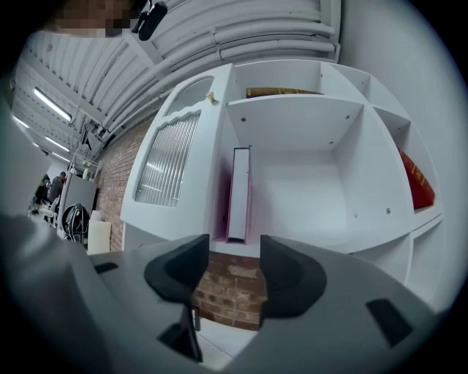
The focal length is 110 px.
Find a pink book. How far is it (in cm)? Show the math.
Location: (239, 193)
Opposite edges: (230, 193), (250, 195)
Size in pixels = sqrt((250 - 230)**2 + (195 - 193)**2) = 20 px
Actual size ~ 3.1 cm
Depth = focal length * actual size / size in pixels = 110 * 3.1 / 20 = 17.1 cm
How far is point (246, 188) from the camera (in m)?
0.175
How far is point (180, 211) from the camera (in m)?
0.173
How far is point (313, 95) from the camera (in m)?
0.193
